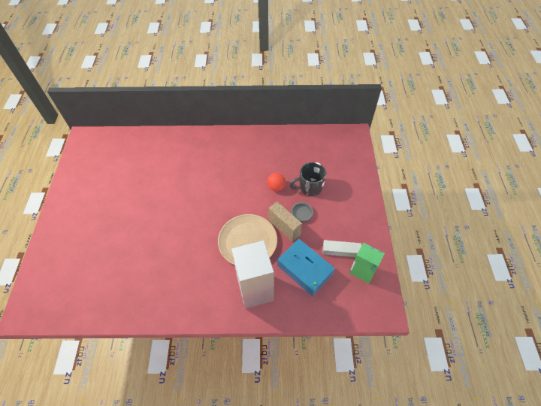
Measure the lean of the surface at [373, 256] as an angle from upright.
90°.

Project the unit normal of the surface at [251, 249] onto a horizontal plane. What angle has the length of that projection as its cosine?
90°.

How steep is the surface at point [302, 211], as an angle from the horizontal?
0°.

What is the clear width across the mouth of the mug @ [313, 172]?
0.07 metres.

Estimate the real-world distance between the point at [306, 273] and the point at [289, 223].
0.14 metres.

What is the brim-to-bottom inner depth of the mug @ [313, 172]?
0.07 metres.

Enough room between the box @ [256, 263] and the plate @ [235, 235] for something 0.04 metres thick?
No.

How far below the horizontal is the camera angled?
57°.

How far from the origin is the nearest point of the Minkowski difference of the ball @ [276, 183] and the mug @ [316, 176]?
0.02 metres.

